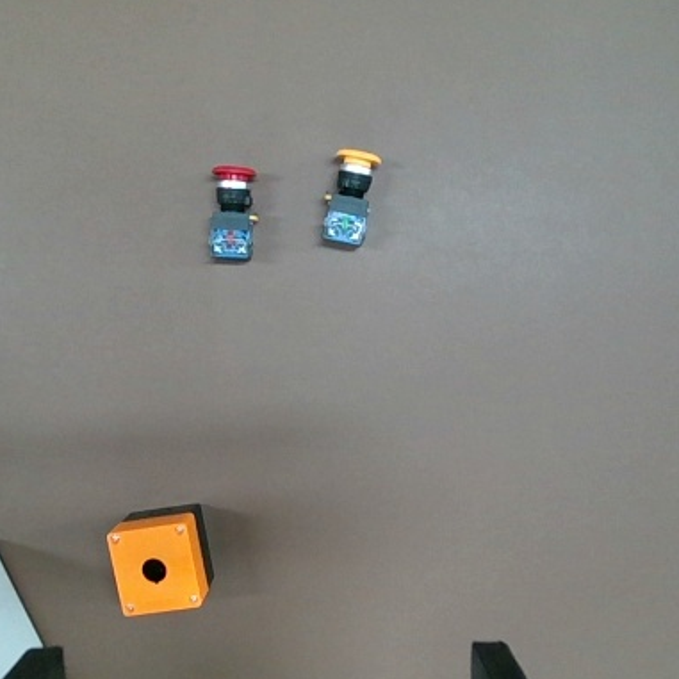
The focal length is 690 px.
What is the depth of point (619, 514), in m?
0.641
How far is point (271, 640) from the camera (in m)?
0.677
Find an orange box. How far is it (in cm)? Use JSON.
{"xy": [161, 555], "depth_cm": 60.3}
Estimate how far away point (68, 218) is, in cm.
62.5
